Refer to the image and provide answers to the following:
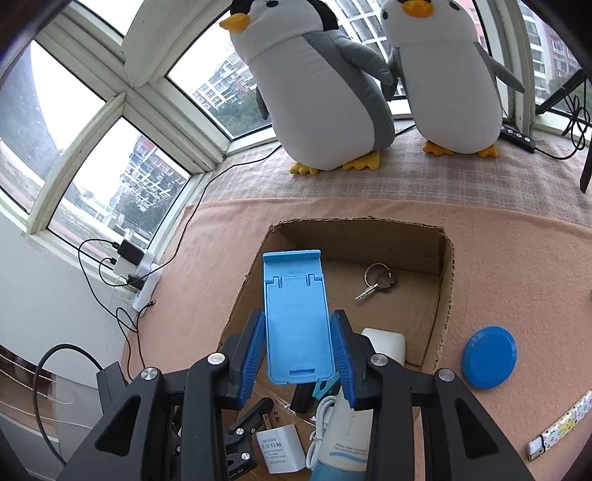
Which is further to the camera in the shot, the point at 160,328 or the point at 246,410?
the point at 160,328

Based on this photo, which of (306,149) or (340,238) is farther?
(306,149)

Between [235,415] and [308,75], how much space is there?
15.62 inches

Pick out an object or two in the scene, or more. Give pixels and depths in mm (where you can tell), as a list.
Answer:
- blue folding phone stand [296,315]: 119 mm
- open cardboard box [446,296]

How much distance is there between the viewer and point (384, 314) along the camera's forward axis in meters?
0.187

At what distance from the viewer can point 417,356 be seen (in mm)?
154

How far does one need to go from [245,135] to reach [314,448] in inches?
25.35

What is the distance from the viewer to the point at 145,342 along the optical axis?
0.400 metres

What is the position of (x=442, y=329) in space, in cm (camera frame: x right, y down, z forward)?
(8.4, 4.2, 10.8)

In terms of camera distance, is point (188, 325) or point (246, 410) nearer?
point (246, 410)

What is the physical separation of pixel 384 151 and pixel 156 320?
52.5 centimetres

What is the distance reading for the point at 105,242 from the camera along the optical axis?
414 mm

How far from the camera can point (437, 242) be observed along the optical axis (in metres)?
0.143

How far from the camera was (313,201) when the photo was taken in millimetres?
310

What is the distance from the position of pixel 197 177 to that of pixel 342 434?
68.7 cm

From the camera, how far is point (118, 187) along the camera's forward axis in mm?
454

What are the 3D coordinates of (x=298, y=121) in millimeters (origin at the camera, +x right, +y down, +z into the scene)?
(2, -176, 261)

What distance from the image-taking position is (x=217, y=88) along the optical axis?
41.0cm
